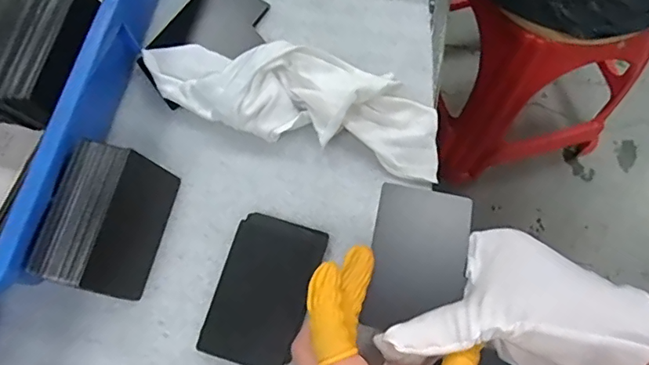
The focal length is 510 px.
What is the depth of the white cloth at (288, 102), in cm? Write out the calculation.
Opposite edges: (141, 53), (437, 132)
True span ≈ 21.0 cm
Span in the image = √((437 - 141)² + (132 - 53)²) = 306 px
Depth = focal length · true span / span in the image = 510 · 21.0 / 306 = 35.0 cm
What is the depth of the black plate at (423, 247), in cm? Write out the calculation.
Opposite edges: (406, 186), (383, 330)
True span ≈ 8.5 cm
Span in the image = √((406 - 383)² + (330 - 186)²) = 146 px
Depth = focal length · true span / span in the image = 510 · 8.5 / 146 = 29.7 cm
